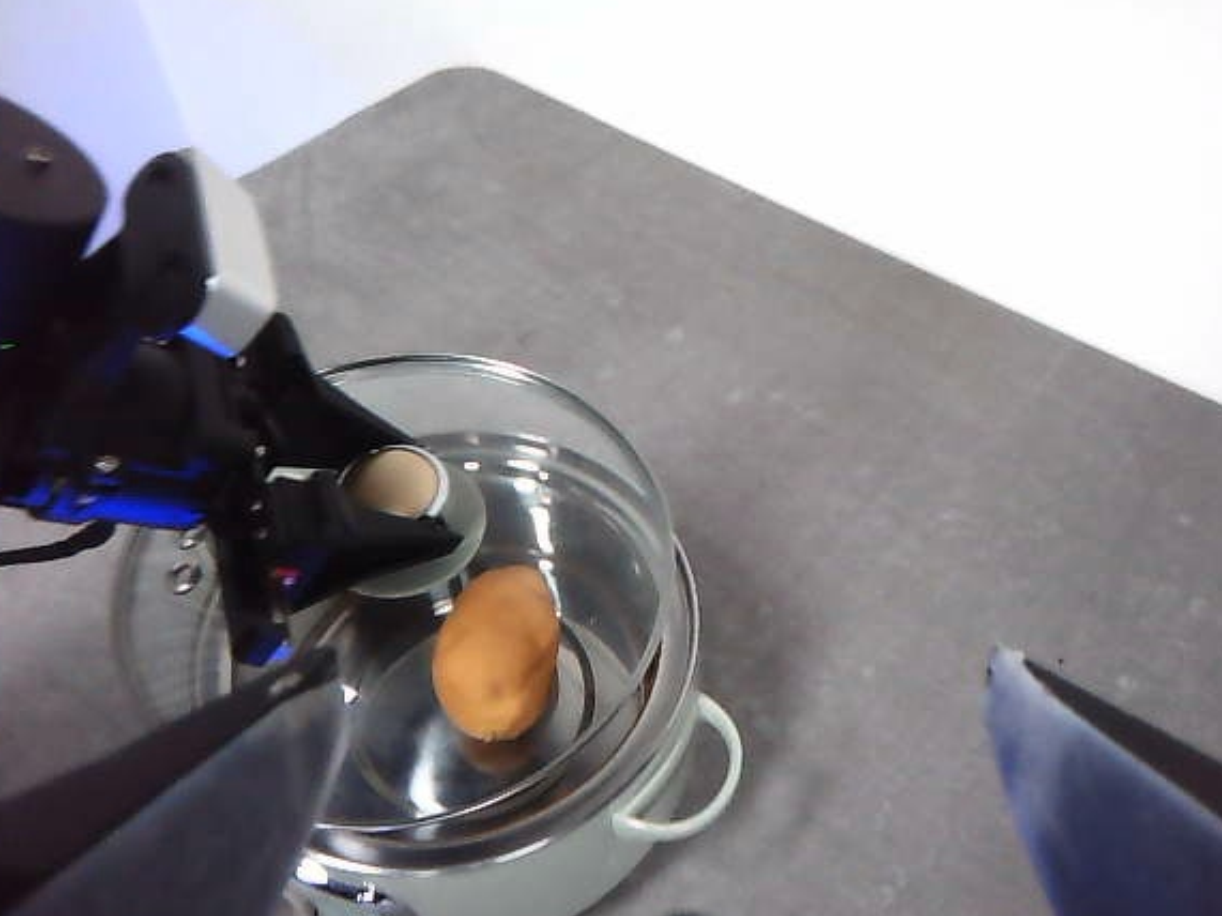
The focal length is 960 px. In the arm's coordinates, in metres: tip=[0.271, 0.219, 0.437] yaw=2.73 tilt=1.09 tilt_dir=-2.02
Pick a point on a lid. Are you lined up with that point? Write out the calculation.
Lid: at (570, 480)
Spot straight below the gripper: below the picture
Error right in the picture ~ -0.029 m
Error up in the picture ~ 0.272 m
Picture right, in the arm's axes = (cos(yaw), sin(yaw)) = (cos(2.73), sin(2.73)) = (-0.916, 0.400)
Picture up, in the arm's axes = (-sin(yaw), cos(yaw)) = (-0.400, -0.916)
Move = error right * picture right + error up * picture up = -0.029 * (-0.916, 0.400) + 0.272 * (-0.400, -0.916) = (-0.082, -0.261) m
Goal = tip + move = (0.271, 0.219) + (-0.082, -0.261) = (0.189, -0.042) m
Length of the move = sqrt((-0.082)**2 + (-0.261)**2) = 0.274 m
Lined up (within 0.02 m)? 0.274 >= 0.02, so no
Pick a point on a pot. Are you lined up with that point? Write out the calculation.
Pot: at (608, 829)
Spot straight below the gripper: below the picture
Error right in the picture ~ 0.000 m
Error up in the picture ~ 0.097 m
Picture right, in the arm's axes = (cos(yaw), sin(yaw)) = (cos(2.73), sin(2.73)) = (-0.916, 0.400)
Picture up, in the arm's axes = (-sin(yaw), cos(yaw)) = (-0.400, -0.916)
Move = error right * picture right + error up * picture up = 0.000 * (-0.916, 0.400) + 0.097 * (-0.400, -0.916) = (-0.039, -0.089) m
Goal = tip + move = (0.271, 0.219) + (-0.039, -0.089) = (0.232, 0.130) m
Length of the move = sqrt((-0.039)**2 + (-0.089)**2) = 0.097 m
Lined up (within 0.02 m)? 0.097 >= 0.02, so no
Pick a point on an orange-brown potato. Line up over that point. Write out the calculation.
Orange-brown potato: at (495, 653)
Spot straight below the gripper: below the picture
Error right in the picture ~ -0.061 m
Error up in the picture ~ 0.186 m
Picture right, in the arm's axes = (cos(yaw), sin(yaw)) = (cos(2.73), sin(2.73)) = (-0.916, 0.400)
Picture up, in the arm's axes = (-sin(yaw), cos(yaw)) = (-0.400, -0.916)
Move = error right * picture right + error up * picture up = -0.061 * (-0.916, 0.400) + 0.186 * (-0.400, -0.916) = (-0.019, -0.195) m
Goal = tip + move = (0.271, 0.219) + (-0.019, -0.195) = (0.252, 0.024) m
Length of the move = sqrt((-0.019)**2 + (-0.195)**2) = 0.196 m
Lined up before the move (within 0.02 m)? 0.196 >= 0.02, so no
